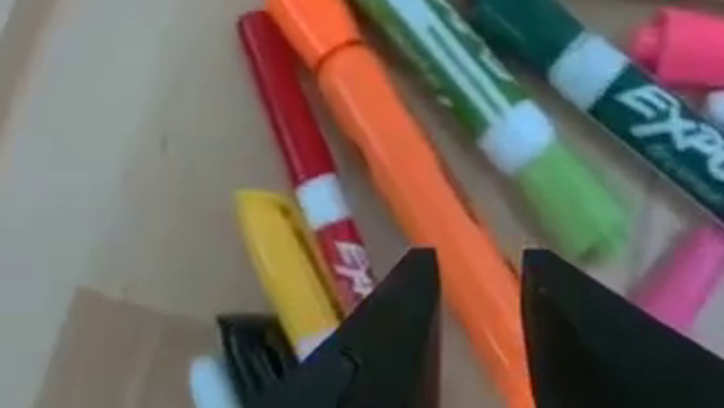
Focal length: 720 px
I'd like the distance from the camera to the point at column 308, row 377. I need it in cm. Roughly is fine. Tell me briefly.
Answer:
The camera is separated from the point at column 308, row 377 by 7cm.
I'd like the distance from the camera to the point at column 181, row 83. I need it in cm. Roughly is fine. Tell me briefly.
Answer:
The camera is separated from the point at column 181, row 83 by 19cm.
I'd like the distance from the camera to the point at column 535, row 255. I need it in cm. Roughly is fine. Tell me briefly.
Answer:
The camera is separated from the point at column 535, row 255 by 10cm.
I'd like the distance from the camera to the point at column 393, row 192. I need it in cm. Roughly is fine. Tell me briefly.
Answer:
The camera is separated from the point at column 393, row 192 by 17cm.
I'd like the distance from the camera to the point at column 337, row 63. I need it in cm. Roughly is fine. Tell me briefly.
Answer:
The camera is separated from the point at column 337, row 63 by 17cm.
